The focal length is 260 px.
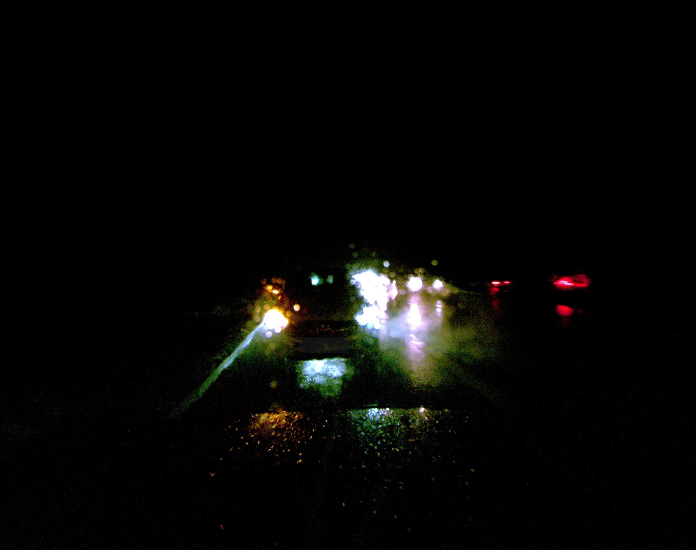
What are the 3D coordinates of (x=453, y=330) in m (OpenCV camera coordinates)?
(2.87, 1.51, 7.27)

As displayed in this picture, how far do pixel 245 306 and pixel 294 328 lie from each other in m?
9.18

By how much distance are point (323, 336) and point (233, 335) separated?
339 centimetres

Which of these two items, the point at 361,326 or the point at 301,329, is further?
the point at 361,326

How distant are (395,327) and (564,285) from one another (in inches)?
660

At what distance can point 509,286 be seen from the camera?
88.2 feet

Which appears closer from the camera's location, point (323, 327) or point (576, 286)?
point (323, 327)

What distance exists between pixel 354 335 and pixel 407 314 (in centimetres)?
317

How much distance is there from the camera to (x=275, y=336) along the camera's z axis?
13.0 feet

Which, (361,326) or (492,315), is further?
(492,315)

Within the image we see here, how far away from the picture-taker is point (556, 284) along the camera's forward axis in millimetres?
18496

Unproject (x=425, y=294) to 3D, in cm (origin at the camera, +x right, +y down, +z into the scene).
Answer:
(470, 117, 1622)

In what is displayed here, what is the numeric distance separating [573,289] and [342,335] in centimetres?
1968

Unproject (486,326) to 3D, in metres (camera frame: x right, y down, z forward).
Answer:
(2.33, 0.88, 4.55)

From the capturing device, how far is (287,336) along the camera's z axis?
371 cm

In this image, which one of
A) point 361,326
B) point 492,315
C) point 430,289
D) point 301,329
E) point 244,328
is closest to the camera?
point 301,329

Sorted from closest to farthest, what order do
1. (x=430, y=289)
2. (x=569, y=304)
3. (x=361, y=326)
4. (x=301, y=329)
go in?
(x=301, y=329) < (x=361, y=326) < (x=569, y=304) < (x=430, y=289)

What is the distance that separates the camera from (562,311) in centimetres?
1809

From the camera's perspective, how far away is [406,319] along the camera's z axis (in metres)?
6.41

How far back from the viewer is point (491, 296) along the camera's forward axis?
708 inches

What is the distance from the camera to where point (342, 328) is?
3.78 m

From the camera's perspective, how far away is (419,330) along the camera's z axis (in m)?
6.32

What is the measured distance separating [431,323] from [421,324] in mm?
460
